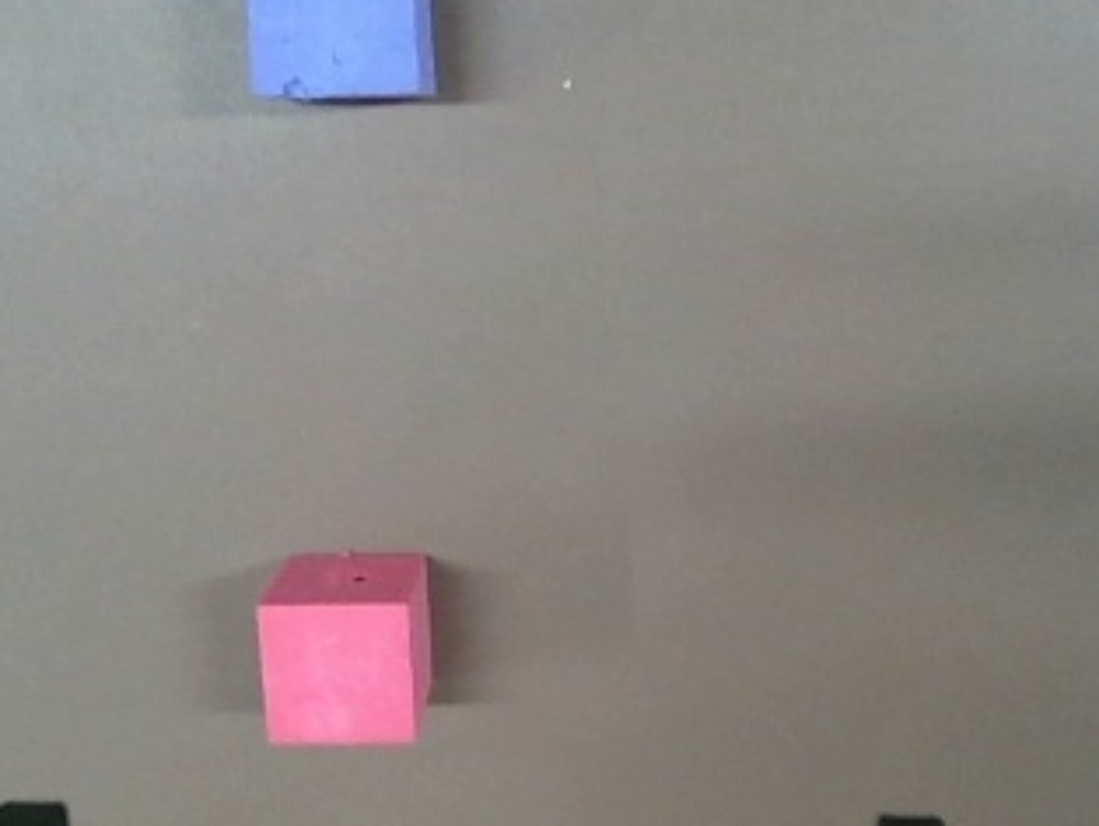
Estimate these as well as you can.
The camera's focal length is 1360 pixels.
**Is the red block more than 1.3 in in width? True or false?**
True

